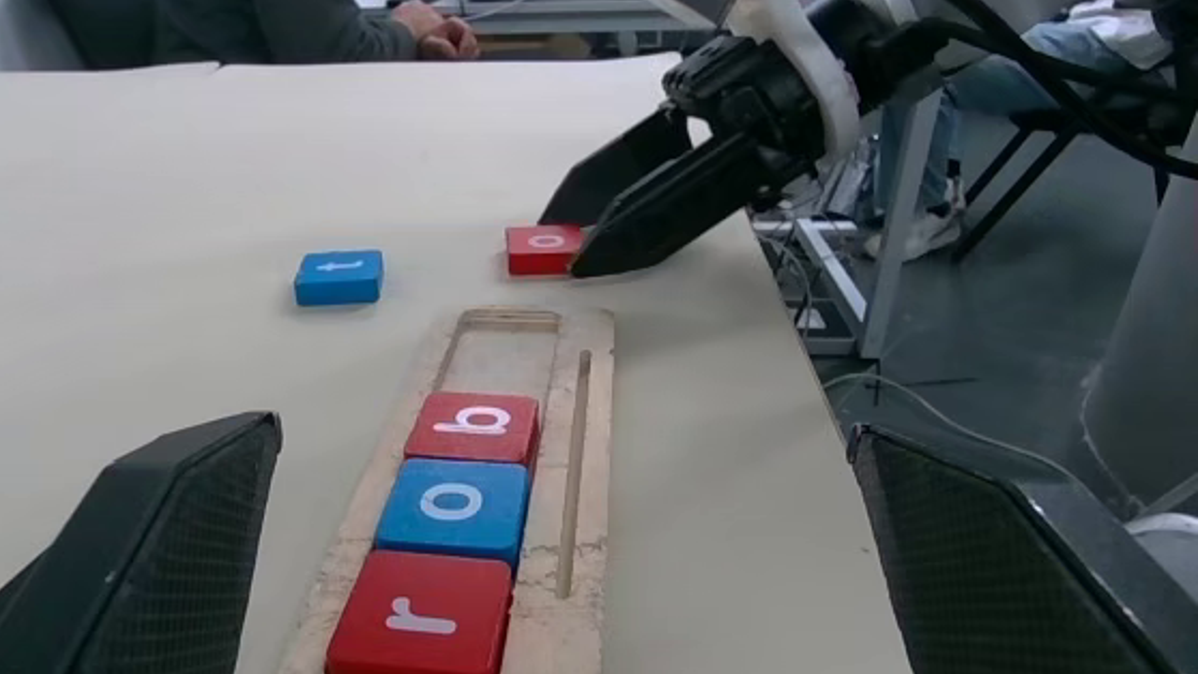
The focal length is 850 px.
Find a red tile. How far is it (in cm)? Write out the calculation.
Position in the image: (421, 625)
Opposite edges: (342, 613), (504, 631)
Size in the image = √((504 - 342)² + (631 - 613)²) = 163 px
Real size ≈ 3.0 cm
Distance from the camera = focal length · real size / size in the image = 850 · 3.0 / 163 = 15.6 cm
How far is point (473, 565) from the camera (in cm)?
16.7
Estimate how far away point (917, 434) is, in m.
0.091
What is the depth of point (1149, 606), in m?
0.061
